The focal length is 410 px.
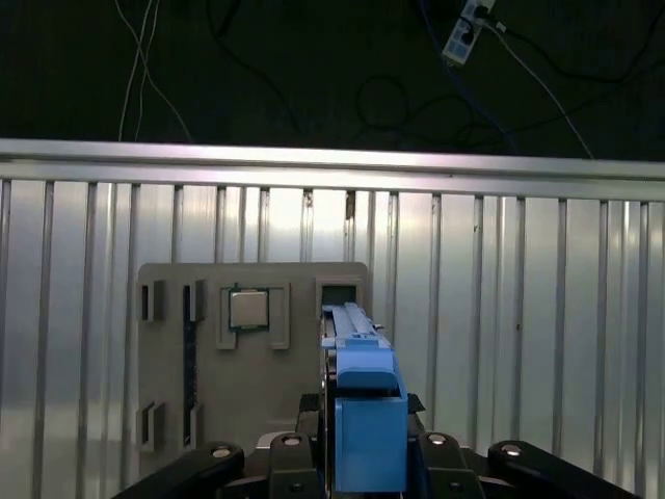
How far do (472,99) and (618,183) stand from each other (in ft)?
3.137

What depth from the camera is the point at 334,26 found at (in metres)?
1.230

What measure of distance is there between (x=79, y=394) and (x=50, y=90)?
122.0cm

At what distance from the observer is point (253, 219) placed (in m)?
0.383

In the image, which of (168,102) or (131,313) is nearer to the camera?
(131,313)

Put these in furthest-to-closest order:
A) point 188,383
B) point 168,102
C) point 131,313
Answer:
point 168,102, point 131,313, point 188,383

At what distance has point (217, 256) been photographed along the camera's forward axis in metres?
0.382

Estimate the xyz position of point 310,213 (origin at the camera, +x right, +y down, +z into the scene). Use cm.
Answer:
(-1.9, -3.8, 38.8)

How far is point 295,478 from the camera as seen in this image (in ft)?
0.300

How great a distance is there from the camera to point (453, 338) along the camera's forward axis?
0.384 metres

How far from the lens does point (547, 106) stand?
4.091 feet

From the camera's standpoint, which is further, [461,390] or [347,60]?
[347,60]

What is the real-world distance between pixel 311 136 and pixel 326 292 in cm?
95.4

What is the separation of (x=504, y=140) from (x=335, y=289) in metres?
1.093

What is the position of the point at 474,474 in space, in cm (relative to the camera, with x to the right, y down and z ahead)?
(3.3, 5.1, 9.5)

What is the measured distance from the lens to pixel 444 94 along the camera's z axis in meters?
1.238

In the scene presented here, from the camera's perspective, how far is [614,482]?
1.260 feet

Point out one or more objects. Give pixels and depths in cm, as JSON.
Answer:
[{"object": "square chip", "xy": [247, 309], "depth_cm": 36.3}, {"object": "tray", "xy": [287, 385], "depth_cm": 37.0}, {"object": "ribbed metal counter", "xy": [521, 311], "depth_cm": 38.9}, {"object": "disk", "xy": [365, 411], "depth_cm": 11.9}]
